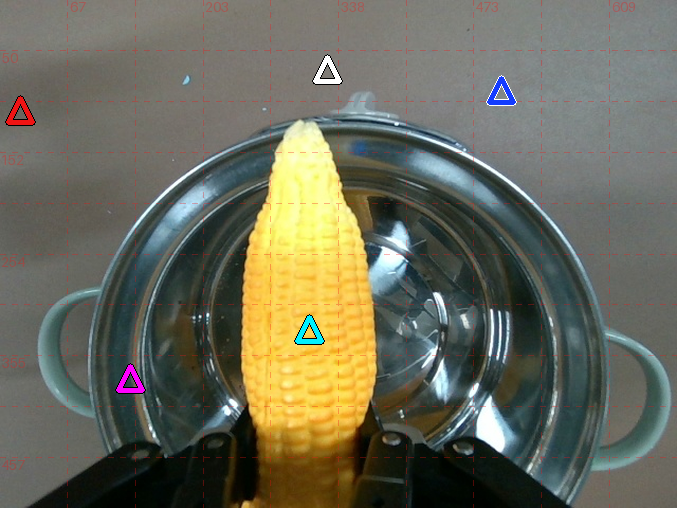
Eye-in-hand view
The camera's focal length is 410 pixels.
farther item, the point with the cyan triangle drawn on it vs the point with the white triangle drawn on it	point with the white triangle drawn on it
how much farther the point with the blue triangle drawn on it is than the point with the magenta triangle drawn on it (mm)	87
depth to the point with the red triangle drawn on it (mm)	313
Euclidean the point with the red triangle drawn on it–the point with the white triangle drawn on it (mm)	239
